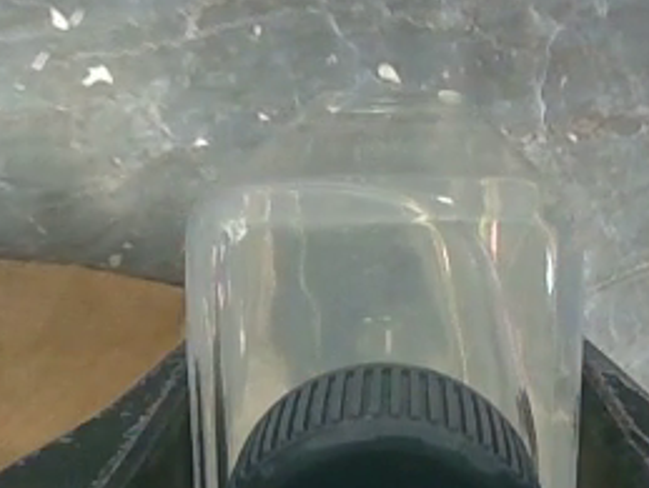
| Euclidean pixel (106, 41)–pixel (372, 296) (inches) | 11.2 |
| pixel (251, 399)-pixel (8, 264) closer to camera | pixel (251, 399) |
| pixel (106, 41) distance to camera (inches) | 14.9 |
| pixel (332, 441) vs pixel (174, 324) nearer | pixel (332, 441) |
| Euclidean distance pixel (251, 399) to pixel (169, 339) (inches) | 9.6 |
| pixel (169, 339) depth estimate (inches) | 14.2 |
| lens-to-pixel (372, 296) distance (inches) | 4.8 |
